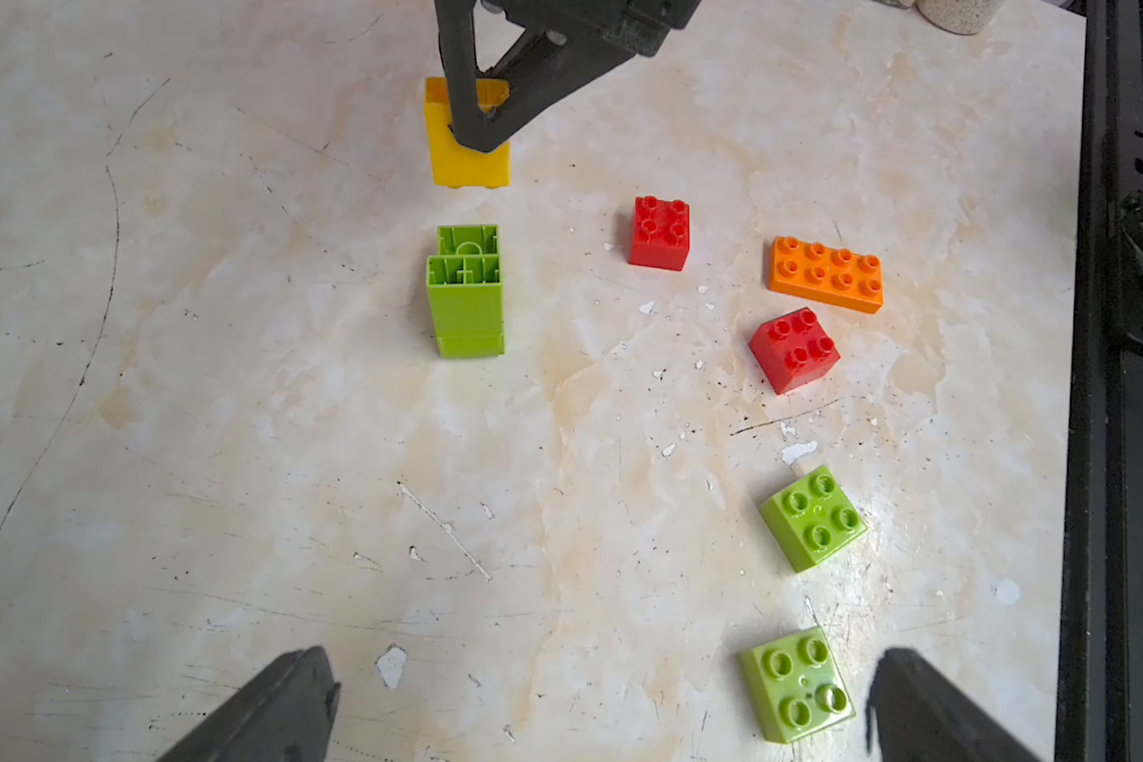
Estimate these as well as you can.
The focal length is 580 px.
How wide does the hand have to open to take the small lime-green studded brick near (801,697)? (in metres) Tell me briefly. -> About 0.035 m, judging by the image.
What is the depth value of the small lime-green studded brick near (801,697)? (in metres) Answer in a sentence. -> I'd estimate 0.224 m.
